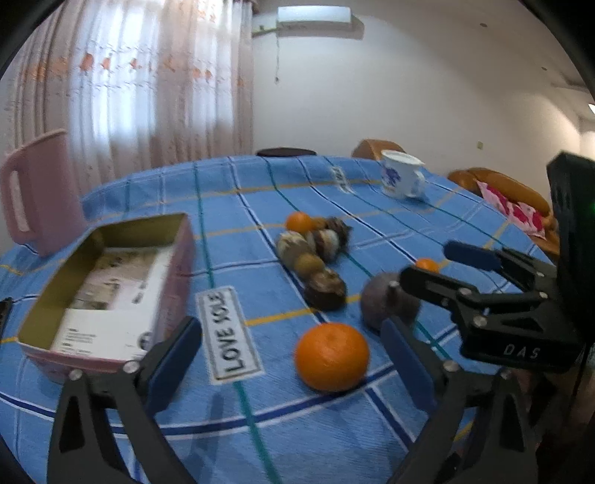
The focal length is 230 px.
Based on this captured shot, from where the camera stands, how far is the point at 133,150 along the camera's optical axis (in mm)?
942

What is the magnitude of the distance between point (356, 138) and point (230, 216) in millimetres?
2428

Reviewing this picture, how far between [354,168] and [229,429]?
555 millimetres

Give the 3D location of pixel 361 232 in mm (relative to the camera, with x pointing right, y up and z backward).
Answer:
(102, 32, -315)

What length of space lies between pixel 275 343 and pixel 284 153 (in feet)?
7.012

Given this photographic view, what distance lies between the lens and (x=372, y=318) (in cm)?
16.2

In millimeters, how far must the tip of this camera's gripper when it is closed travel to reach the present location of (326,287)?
64

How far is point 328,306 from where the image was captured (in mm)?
187

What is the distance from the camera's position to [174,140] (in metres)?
1.200

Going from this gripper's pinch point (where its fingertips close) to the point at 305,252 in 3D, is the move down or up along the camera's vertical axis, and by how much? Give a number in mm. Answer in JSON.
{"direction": "up", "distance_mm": 37}

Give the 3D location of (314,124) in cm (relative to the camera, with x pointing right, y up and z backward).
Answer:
(26.9, 146.7, -225.2)

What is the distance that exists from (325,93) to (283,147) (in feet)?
2.668

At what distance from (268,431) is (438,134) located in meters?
2.999

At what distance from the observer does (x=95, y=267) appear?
21.4 centimetres

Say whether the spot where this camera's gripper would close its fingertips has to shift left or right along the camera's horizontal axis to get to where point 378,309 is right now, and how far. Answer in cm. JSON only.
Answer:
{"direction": "right", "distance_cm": 6.5}

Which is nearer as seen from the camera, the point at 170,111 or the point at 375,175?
the point at 375,175

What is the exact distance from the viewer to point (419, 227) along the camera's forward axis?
339 mm

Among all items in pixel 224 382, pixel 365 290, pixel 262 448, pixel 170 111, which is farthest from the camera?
pixel 170 111

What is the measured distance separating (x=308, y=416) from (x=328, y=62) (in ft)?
9.242

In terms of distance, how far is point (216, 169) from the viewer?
0.436 meters

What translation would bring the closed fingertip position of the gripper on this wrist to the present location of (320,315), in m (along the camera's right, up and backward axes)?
(0.025, -0.016, -0.054)

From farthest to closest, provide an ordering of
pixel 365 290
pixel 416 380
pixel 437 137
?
1. pixel 437 137
2. pixel 365 290
3. pixel 416 380

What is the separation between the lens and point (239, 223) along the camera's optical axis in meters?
0.322

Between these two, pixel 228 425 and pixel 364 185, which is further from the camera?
pixel 364 185

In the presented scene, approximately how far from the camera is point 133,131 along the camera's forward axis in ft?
2.929

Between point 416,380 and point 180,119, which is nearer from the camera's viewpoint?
point 416,380

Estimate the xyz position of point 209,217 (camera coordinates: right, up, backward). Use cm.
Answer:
(-12.8, 5.9, -34.0)
